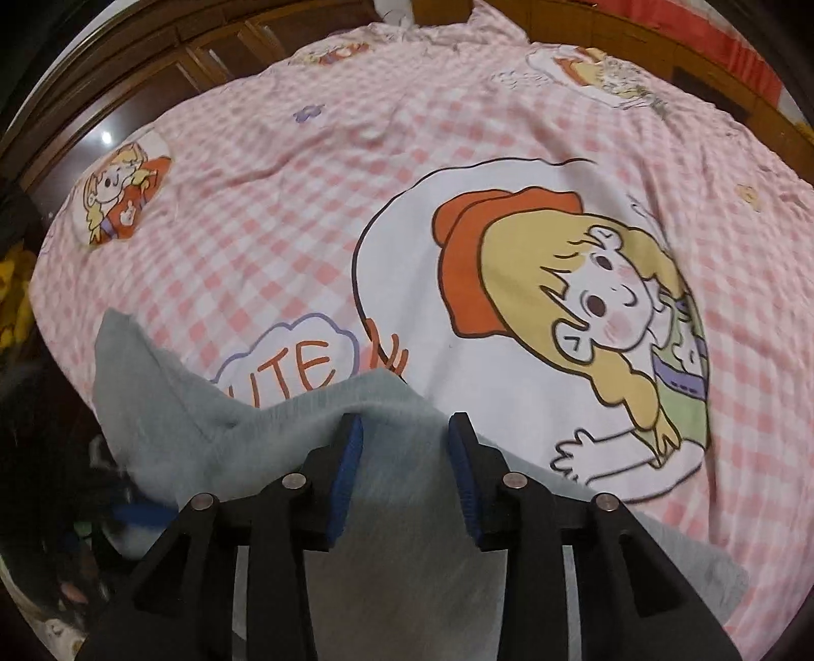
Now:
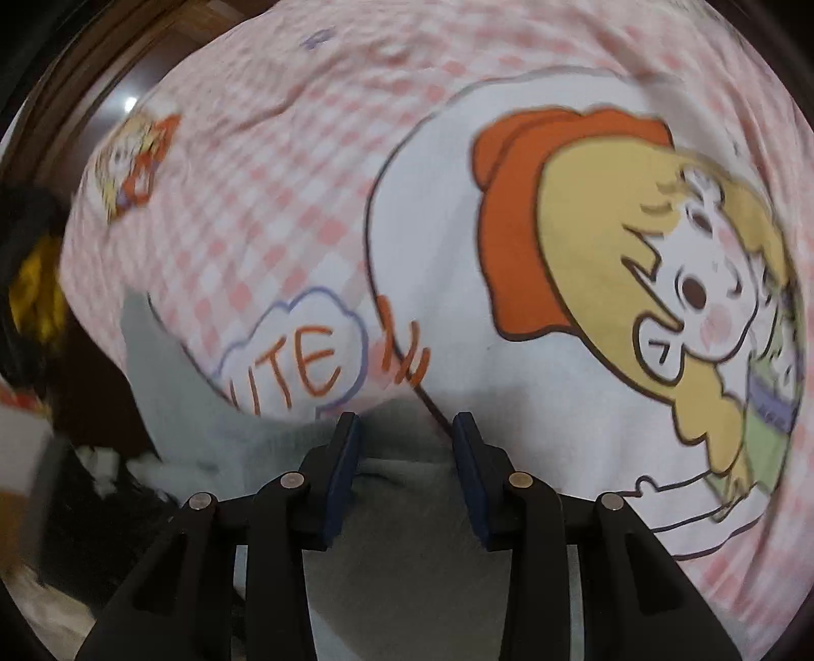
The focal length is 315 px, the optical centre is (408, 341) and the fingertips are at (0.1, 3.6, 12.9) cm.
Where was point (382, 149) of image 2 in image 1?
[363, 216]
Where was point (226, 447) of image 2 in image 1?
[221, 442]
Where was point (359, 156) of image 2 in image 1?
[344, 220]
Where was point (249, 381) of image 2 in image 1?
[250, 383]
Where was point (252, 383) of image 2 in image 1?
[253, 384]
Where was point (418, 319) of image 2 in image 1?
[397, 332]
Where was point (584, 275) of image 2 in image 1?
[514, 297]
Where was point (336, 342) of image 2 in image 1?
[331, 352]
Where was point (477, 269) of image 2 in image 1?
[440, 294]
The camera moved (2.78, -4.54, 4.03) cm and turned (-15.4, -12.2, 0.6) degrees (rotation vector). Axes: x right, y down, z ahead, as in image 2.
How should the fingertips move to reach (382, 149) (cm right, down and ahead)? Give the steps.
Same point in image 1: (363, 216)
Lens distortion: significant, but it mostly cancels in the depth
Without the rotation = (363, 216) rotated by (15.4, 12.2, -0.6) degrees = (427, 105)
Disparity in x = 427 - 382 = 45 px
Pixels from centre = 427 - 408 = 19 px
Depth = (focal length * move right - pixels from centre * move ahead) / disparity = (315 * 2.78 - 19 * 4.03) / 45 = (875.7 - 76.57) / 45 = 799.13 / 45 = 17.8 cm
Right of the camera ~ -1.7 cm
Down from the camera ~ -12.6 cm
From the fingertips = (right, down, depth) - fingertips = (-1.7, -12.6, 17.8) - (0.1, 3.6, 12.9) = (-1.8, -16.2, 4.9) cm
Between the fingers? no
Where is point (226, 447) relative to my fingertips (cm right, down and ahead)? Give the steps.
Same point in image 1: (221, 442)
Lens distortion: significant, but it mostly cancels in the depth
Without the rotation = (221, 442) rotated by (15.4, 12.2, -0.6) degrees = (309, 350)
Disparity in y = 350 - 447 = -97 px
Pixels from centre = 350 - 341 = 9 px
Depth = (focal length * move down - pixels from centre * move ahead) / disparity = (315 * (-4.54) - 9 * 4.03) / (-97) = (-1430.1 - 36.27) / (-97) = -1466.37 / (-97) = 15.1 cm
Right of the camera ~ -10.4 cm
Down from the camera ~ 6.1 cm
From the fingertips = (right, down, depth) - fingertips = (-10.4, 6.1, 15.1) - (0.1, 3.6, 12.9) = (-10.5, 2.5, 2.2) cm
Between the fingers? no
